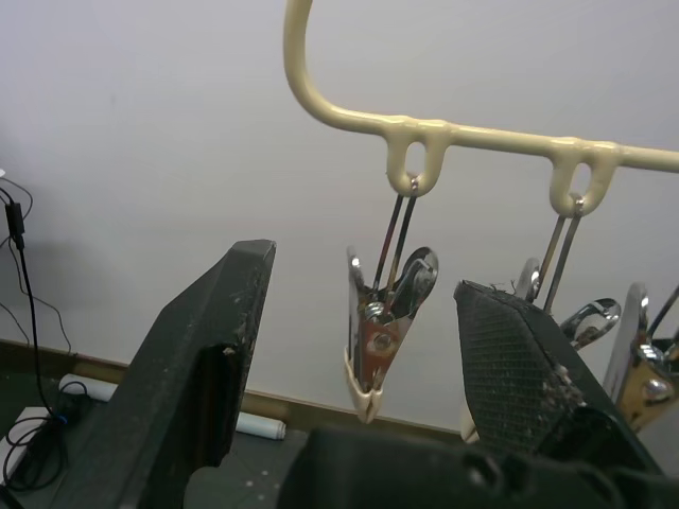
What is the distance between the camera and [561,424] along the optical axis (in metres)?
0.064

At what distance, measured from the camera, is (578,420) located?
63 millimetres

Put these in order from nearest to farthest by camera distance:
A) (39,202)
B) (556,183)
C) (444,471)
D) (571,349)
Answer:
(444,471)
(571,349)
(556,183)
(39,202)

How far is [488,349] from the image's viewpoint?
8.8cm

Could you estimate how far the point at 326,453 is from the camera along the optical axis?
5.1cm

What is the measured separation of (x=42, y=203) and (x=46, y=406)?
48.8 cm

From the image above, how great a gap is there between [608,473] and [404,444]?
0.095 ft

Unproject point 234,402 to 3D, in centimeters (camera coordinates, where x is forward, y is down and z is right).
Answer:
(6.9, 2.4, -1.7)

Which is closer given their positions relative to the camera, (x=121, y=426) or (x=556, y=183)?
(x=121, y=426)

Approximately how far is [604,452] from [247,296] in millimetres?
61

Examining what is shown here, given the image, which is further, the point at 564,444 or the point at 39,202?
the point at 39,202

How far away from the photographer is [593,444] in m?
0.063

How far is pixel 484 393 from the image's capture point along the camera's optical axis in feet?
0.283

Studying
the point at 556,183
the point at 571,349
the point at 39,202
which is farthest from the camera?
the point at 39,202

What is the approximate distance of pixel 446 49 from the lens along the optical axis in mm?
545

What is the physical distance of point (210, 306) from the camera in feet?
0.234

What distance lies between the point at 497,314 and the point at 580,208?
140 mm

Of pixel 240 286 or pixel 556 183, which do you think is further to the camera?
pixel 556 183

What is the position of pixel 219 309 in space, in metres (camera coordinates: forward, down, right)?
(0.070, 0.009, -0.020)

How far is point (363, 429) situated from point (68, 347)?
1109 millimetres

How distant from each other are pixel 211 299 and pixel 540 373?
58 mm

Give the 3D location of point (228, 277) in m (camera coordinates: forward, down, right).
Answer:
(0.078, 0.005, -0.020)

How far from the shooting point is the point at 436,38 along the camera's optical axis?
539 mm
